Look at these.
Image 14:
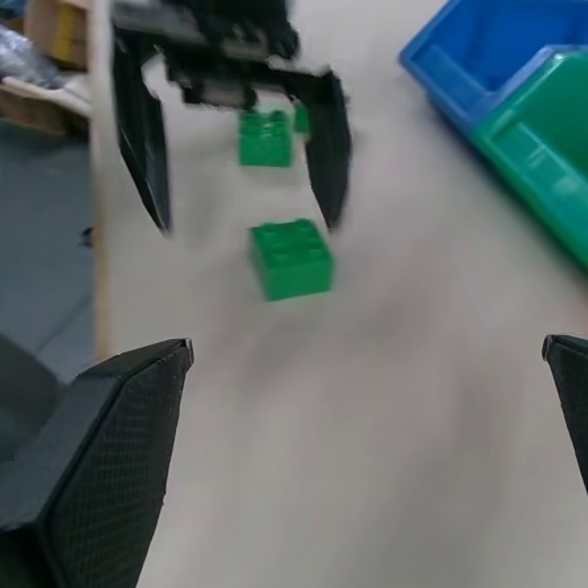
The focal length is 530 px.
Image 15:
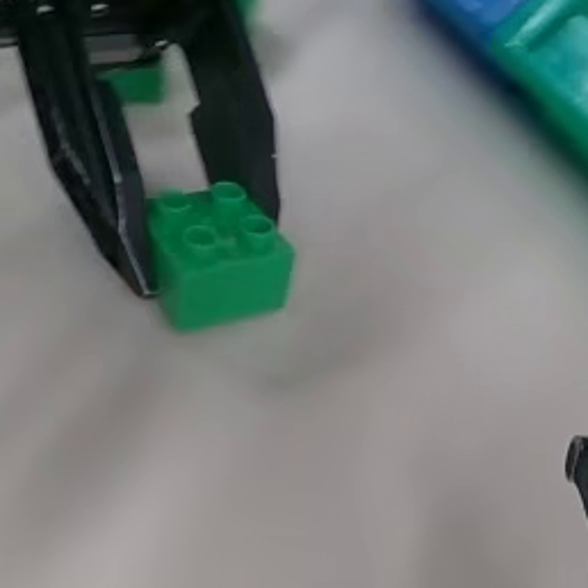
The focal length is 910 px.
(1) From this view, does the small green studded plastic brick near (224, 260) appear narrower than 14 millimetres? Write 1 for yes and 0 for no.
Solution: 0
